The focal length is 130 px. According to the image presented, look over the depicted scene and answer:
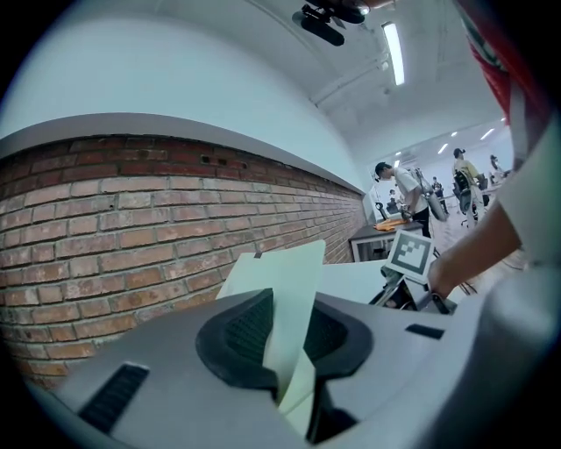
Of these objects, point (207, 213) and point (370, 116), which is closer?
point (207, 213)

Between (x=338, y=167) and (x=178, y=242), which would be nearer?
(x=178, y=242)

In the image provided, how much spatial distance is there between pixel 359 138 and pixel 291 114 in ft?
8.85

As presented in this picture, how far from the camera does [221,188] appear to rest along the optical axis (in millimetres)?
520

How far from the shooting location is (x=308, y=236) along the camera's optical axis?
883 mm

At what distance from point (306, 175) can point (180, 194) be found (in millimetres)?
932

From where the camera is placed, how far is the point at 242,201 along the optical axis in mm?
581

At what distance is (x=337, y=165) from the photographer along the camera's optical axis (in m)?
1.37

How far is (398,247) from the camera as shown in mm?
158

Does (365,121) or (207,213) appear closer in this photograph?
(207,213)

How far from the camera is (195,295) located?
36.4cm

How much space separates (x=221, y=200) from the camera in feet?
1.67

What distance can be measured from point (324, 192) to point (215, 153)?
3.410 ft

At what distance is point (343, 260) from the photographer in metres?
1.26

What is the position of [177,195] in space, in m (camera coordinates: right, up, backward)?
(-0.360, 0.105, -0.392)

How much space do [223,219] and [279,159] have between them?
494mm

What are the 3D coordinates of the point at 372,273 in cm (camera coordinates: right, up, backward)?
(42.6, -22.0, -52.3)
